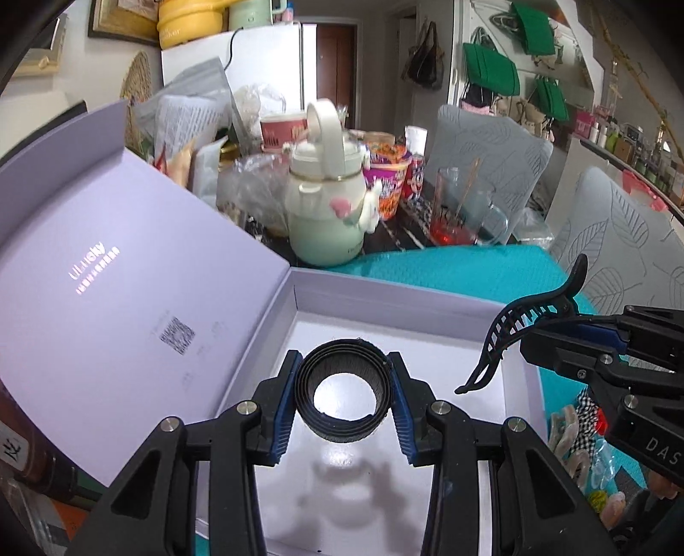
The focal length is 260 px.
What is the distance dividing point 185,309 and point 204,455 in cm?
11.3

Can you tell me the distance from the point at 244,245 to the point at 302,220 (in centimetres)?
9.0

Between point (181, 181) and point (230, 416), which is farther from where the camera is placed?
point (181, 181)

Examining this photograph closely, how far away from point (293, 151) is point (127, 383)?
249 mm

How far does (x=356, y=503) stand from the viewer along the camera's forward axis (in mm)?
140

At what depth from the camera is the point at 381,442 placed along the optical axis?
6.84 inches

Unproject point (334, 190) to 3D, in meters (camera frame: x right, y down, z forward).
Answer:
(-0.007, -0.100, 0.252)

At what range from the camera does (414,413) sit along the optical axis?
0.247 feet

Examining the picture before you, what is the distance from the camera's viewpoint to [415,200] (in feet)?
1.585

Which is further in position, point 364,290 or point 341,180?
point 341,180

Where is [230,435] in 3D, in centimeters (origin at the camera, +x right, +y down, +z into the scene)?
(-3.2, 4.3, 6.3)

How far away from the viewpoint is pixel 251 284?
0.194 m

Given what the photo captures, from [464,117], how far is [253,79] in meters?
0.681

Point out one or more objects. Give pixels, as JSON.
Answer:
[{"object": "black ring", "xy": [344, 394]}, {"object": "open lilac box", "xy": [491, 317]}]

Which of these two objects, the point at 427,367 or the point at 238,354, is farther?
the point at 427,367

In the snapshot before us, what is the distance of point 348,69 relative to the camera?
8.893ft

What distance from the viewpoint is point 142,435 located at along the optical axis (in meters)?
0.097

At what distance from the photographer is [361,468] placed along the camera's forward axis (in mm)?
159
